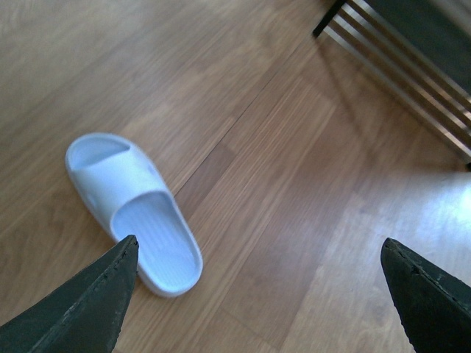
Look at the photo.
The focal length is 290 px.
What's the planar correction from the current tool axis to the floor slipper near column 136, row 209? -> Left by 14.0 cm, down by 15.7 cm.
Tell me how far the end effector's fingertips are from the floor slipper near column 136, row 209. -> About 31.8 cm.
